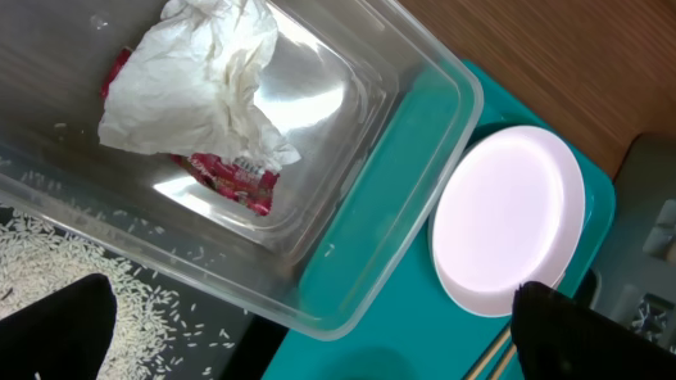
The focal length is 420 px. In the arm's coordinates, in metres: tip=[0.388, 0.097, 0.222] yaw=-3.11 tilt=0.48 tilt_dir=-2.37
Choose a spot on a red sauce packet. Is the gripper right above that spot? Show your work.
Red sauce packet: at (241, 181)
Going straight down, the gripper lands at: (213, 165)
Offset right in the picture ≈ 0.019 m
Offset up in the picture ≈ -0.013 m
Picture right, in the arm's axes = (cos(yaw), sin(yaw)) = (cos(-3.11), sin(-3.11)) = (-1.000, -0.032)
Picture up, in the arm's axes = (-sin(yaw), cos(yaw)) = (0.032, -1.000)
Move = offset right × picture right + offset up × picture up = 0.019 × (-1.000, -0.032) + (-0.013) × (0.032, -1.000) = (-0.019, 0.012) m
New position = tip + move = (0.388, 0.097) + (-0.019, 0.012) = (0.369, 0.109) m
Distance to move = √((-0.019)² + 0.012²) = 0.022 m
Lined up (within 0.02 m)? 0.022 ≥ 0.02, so no
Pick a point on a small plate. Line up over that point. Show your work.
Small plate: at (509, 213)
Going straight down, the gripper lands at: (213, 165)
Offset right in the picture ≈ 0.294 m
Offset up in the picture ≈ -0.073 m
Picture right, in the arm's axes = (cos(yaw), sin(yaw)) = (cos(-3.11), sin(-3.11)) = (-1.000, -0.032)
Picture up, in the arm's axes = (-sin(yaw), cos(yaw)) = (0.032, -1.000)
Move = offset right × picture right + offset up × picture up = 0.294 × (-1.000, -0.032) + (-0.073) × (0.032, -1.000) = (-0.296, 0.064) m
New position = tip + move = (0.388, 0.097) + (-0.296, 0.064) = (0.092, 0.161) m
Distance to move = √((-0.296)² + 0.064²) = 0.303 m
Already lined up (within 0.02 m)? 0.303 ≥ 0.02, so no
